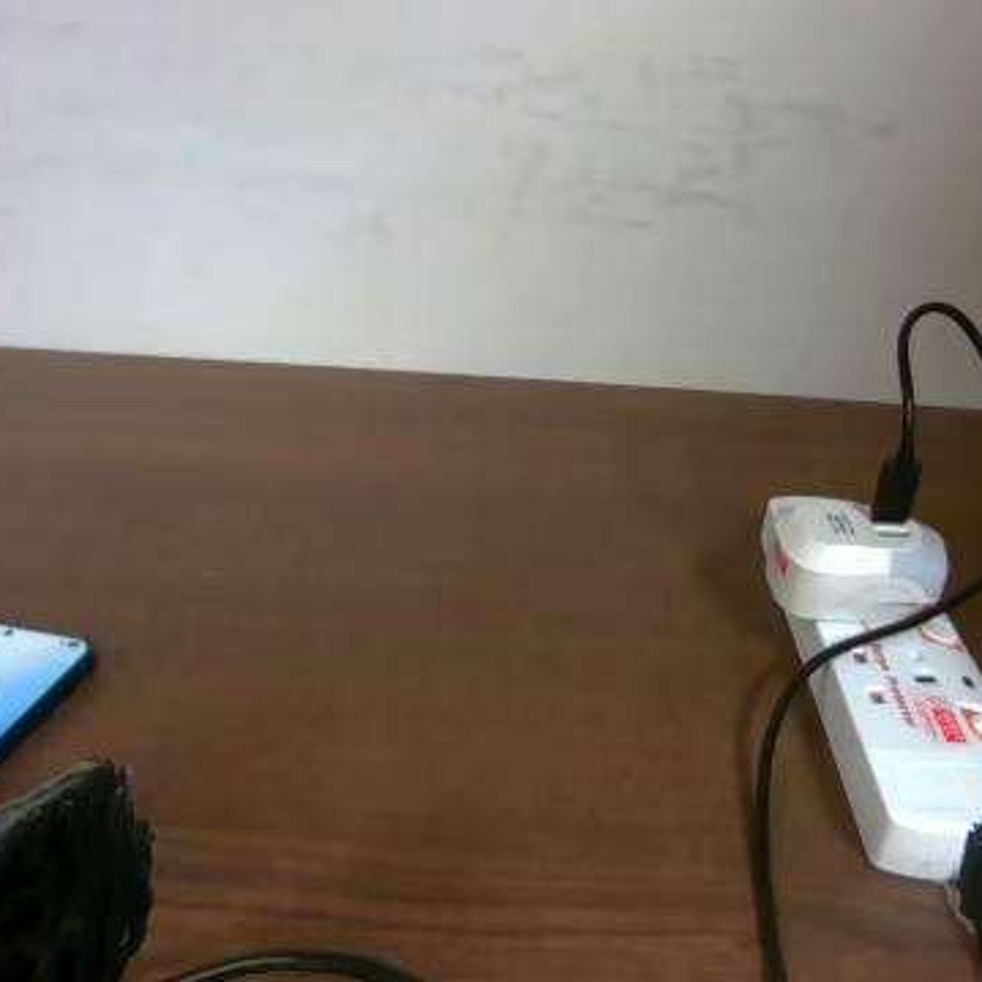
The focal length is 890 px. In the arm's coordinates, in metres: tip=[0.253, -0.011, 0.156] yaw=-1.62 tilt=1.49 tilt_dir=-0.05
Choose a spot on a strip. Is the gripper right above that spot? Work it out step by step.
Strip: pixel (917, 743)
Where the gripper would land: below the picture
Gap right in the picture ≈ 0.131 m
Gap up in the picture ≈ 0.161 m
Picture right, in the arm's axes = (cos(yaw), sin(yaw)) = (cos(-1.62), sin(-1.62)) = (-0.049, -0.999)
Picture up, in the arm's axes = (-sin(yaw), cos(yaw)) = (0.999, -0.049)
Move = gap right × picture right + gap up × picture up = 0.131 × (-0.049, -0.999) + 0.161 × (0.999, -0.049) = (0.154, -0.139) m
Goal = tip + move = (0.253, -0.011) + (0.154, -0.139) = (0.407, -0.150) m
Length of the move = √(0.154² + (-0.139)²) = 0.207 m
Lined up (within 0.02 m)? 0.207 ≥ 0.02, so no
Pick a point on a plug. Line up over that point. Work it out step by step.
Plug: pixel (852, 541)
Where the gripper would land: below the picture
Gap right in the picture ≈ 0.122 m
Gap up in the picture ≈ 0.238 m
Picture right, in the arm's axes = (cos(yaw), sin(yaw)) = (cos(-1.62), sin(-1.62)) = (-0.049, -0.999)
Picture up, in the arm's axes = (-sin(yaw), cos(yaw)) = (0.999, -0.049)
Move = gap right × picture right + gap up × picture up = 0.122 × (-0.049, -0.999) + 0.238 × (0.999, -0.049) = (0.232, -0.134) m
Goal = tip + move = (0.253, -0.011) + (0.232, -0.134) = (0.485, -0.145) m
Length of the move = √(0.232² + (-0.134)²) = 0.268 m
Lined up to begin with (within 0.02 m)? 0.268 ≥ 0.02, so no
